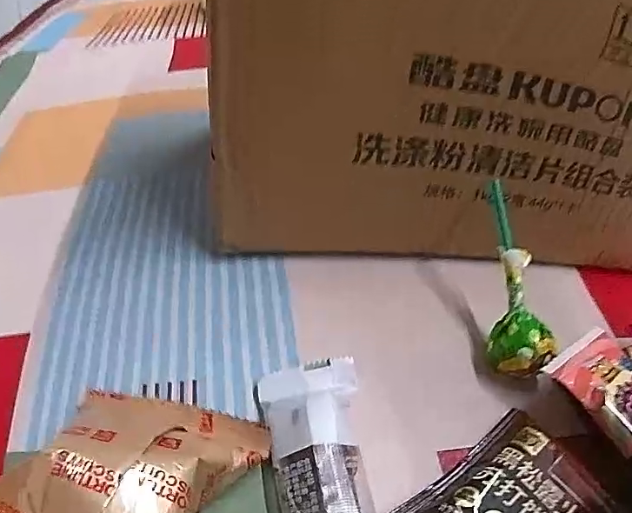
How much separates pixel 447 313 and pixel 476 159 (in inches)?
2.53

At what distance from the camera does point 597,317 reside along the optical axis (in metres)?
0.223

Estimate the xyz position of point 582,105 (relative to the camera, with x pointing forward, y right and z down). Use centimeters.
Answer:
(18.7, 10.1, -6.5)

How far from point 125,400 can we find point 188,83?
0.312 meters

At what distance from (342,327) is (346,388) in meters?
0.041

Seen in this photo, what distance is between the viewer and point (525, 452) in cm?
14.8

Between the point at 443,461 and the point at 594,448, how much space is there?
60mm

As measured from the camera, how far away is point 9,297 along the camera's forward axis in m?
0.208

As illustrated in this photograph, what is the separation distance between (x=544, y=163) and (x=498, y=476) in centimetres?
12.8

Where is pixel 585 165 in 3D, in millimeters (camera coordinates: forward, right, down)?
(205, 112, -44)

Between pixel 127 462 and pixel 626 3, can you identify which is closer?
pixel 127 462

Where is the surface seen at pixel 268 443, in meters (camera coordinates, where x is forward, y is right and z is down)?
(0.153, -0.015, 0.056)

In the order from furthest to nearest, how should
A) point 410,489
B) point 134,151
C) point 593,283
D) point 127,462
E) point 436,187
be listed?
point 134,151, point 593,283, point 436,187, point 410,489, point 127,462

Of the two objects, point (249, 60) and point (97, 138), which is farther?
point (97, 138)

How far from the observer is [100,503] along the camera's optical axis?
103 millimetres

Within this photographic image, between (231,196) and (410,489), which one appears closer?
(410,489)

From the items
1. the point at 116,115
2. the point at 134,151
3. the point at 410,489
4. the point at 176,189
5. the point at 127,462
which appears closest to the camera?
the point at 127,462

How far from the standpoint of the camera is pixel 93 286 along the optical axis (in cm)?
21.4

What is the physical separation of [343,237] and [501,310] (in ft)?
0.241

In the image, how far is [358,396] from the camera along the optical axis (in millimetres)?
179

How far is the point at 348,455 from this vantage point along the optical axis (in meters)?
0.147

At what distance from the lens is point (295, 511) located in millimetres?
135

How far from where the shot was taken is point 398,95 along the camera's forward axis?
0.184 meters
